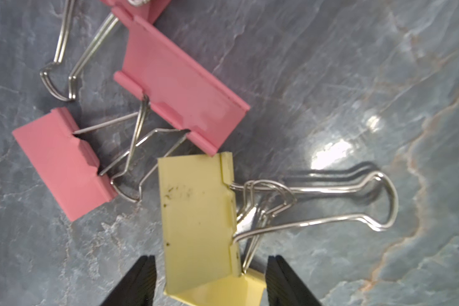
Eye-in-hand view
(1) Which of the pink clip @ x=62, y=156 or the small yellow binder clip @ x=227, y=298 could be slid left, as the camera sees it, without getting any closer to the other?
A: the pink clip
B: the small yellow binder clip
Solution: A
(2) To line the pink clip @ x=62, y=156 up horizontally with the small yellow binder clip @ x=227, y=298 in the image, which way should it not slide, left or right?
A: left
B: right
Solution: A
